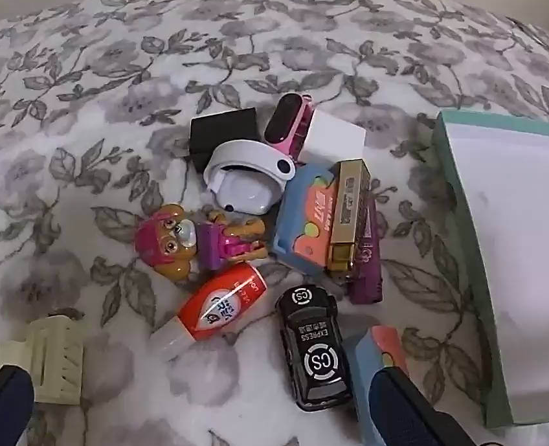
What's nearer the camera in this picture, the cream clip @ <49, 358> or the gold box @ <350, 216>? the cream clip
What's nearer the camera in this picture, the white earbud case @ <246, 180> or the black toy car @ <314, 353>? the black toy car
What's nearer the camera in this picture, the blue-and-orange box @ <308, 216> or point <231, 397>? point <231, 397>
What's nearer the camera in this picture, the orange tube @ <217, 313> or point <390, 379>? point <390, 379>
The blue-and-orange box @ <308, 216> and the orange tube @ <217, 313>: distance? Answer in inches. 3.1 in
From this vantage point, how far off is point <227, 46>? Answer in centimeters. 38.7 cm
